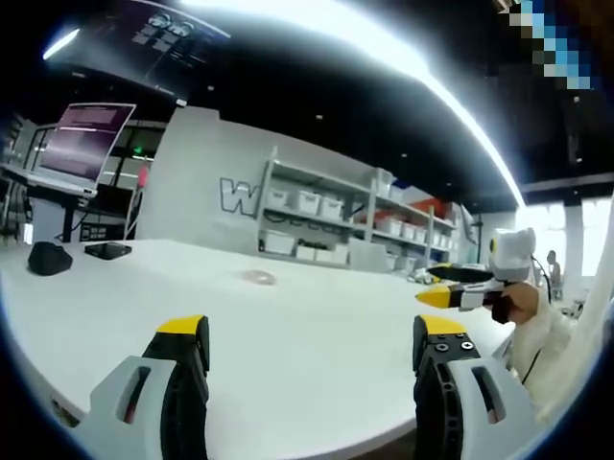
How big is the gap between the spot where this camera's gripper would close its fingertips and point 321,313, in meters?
0.24

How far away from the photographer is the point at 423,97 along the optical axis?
6.876 feet

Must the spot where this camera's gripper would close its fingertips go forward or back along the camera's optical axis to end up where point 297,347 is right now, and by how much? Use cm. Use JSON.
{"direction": "forward", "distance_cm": 7.1}

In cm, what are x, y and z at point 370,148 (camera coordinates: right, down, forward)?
(118.2, -163.5, 361.8)

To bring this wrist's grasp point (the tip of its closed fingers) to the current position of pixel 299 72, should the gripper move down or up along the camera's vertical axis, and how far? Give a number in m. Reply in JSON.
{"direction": "up", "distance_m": 2.236}

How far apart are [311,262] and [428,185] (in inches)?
142.57

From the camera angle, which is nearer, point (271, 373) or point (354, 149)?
point (271, 373)

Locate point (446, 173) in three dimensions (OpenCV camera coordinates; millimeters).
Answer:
(3101, -1311, 3730)

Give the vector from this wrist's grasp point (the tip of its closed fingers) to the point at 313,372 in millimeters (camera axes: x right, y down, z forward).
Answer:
(5, 75, 25)

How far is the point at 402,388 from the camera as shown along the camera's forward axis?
0.12 metres

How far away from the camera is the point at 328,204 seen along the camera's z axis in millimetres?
3166

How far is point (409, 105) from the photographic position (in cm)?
235.6

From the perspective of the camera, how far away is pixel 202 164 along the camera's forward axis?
2.89m

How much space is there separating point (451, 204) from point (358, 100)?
4.23 meters

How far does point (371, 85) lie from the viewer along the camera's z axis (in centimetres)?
218.9

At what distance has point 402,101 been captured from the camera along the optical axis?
7.579 ft

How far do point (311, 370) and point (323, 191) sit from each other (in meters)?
3.60

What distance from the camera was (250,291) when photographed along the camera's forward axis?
0.40 metres

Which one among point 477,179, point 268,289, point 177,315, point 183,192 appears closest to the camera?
point 177,315

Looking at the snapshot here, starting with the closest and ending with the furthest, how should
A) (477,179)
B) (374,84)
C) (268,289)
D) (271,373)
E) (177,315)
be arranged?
1. (271,373)
2. (177,315)
3. (268,289)
4. (374,84)
5. (477,179)

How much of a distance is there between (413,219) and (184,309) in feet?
16.66

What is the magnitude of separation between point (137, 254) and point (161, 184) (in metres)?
3.00

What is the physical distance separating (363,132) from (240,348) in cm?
373.8

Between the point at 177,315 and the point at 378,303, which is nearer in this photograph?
the point at 177,315

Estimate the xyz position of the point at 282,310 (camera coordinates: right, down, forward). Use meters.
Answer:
(-0.047, 0.133, 0.323)

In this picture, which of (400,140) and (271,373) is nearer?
(271,373)

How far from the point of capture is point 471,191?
13.111 feet
